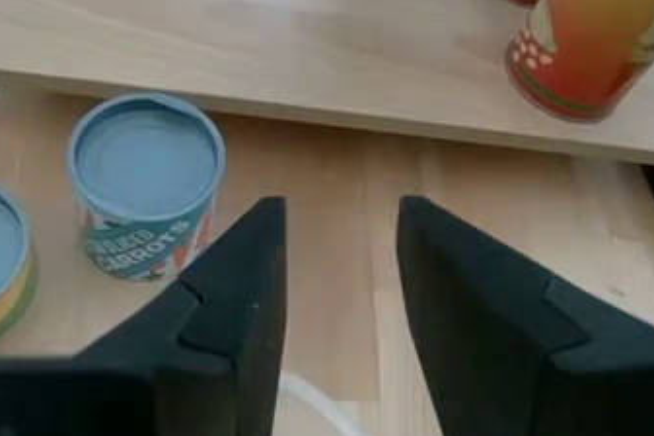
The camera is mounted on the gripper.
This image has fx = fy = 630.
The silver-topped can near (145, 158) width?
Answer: 5.6 cm
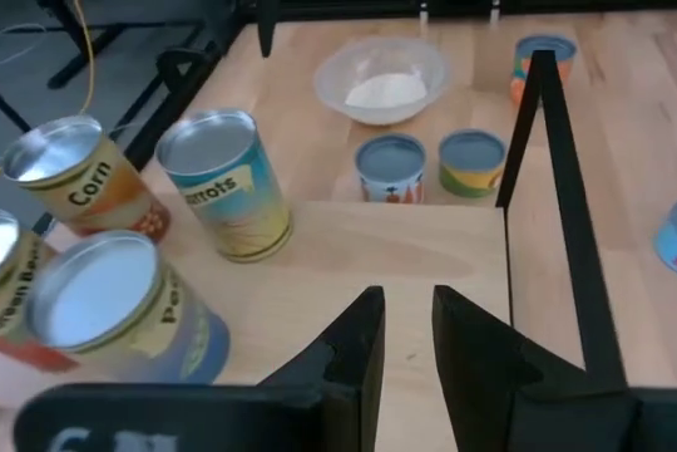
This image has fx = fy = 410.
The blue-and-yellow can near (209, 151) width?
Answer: 5.9 cm
